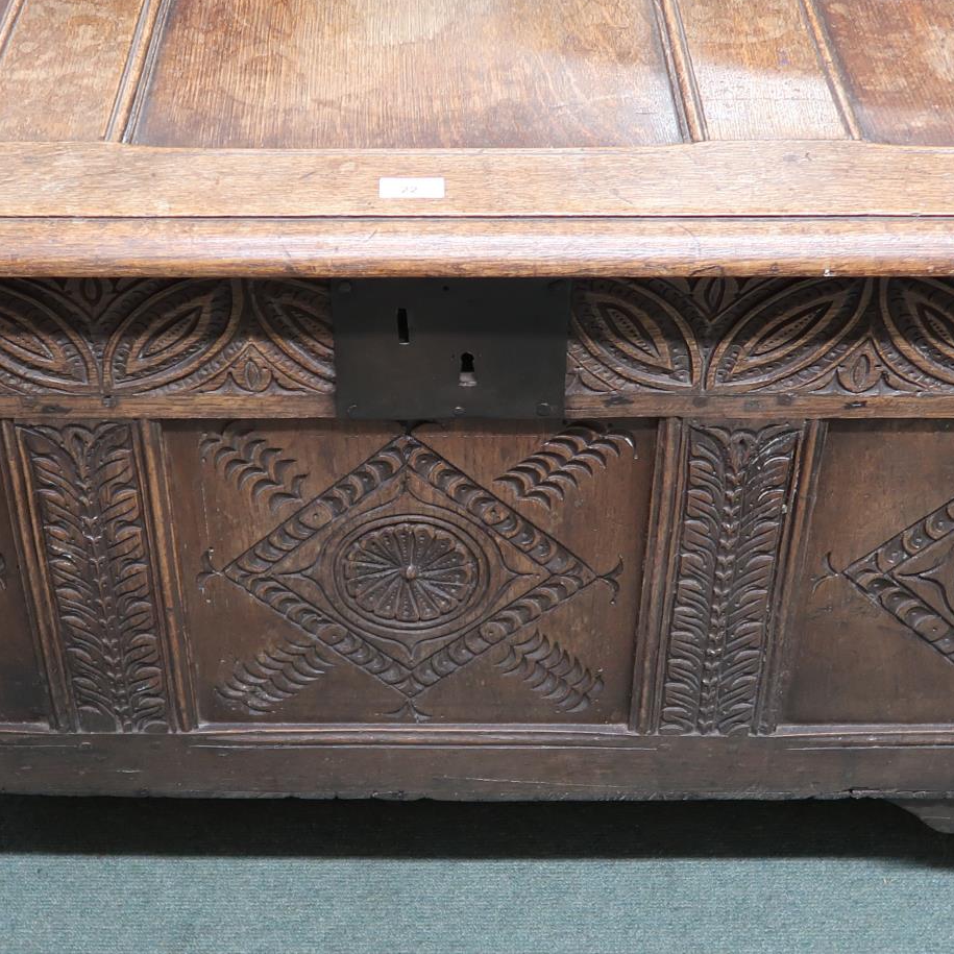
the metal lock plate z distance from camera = 1.20 metres
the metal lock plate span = 0.13 metres
